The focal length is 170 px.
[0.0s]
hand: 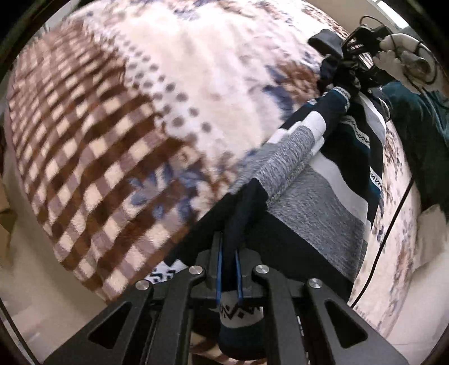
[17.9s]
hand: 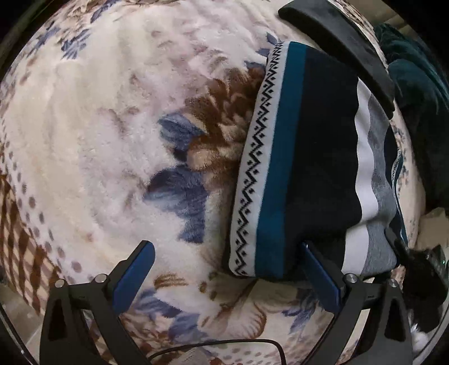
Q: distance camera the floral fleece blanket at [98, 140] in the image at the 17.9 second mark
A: 27.6 centimeters.
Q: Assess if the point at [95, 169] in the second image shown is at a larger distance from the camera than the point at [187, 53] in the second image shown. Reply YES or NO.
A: NO.
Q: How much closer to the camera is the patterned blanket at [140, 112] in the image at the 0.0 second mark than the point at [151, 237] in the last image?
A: 16.5 centimeters.
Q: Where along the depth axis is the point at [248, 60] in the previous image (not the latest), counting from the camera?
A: 18.7 centimeters.
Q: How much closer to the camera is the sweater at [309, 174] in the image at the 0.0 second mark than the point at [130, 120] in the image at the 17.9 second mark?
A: 13.9 centimeters.
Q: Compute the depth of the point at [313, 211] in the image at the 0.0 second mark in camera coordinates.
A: 14.7 centimeters.
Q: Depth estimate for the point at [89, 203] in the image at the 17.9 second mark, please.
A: 27.0 centimeters.
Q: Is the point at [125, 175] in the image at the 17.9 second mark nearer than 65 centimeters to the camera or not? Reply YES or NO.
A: YES.
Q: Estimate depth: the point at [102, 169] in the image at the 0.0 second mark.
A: 11.6 centimeters.
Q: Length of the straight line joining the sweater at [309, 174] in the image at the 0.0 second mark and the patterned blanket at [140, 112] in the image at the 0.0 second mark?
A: 17.2 centimeters.
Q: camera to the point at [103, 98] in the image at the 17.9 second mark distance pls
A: 27.5 centimeters.
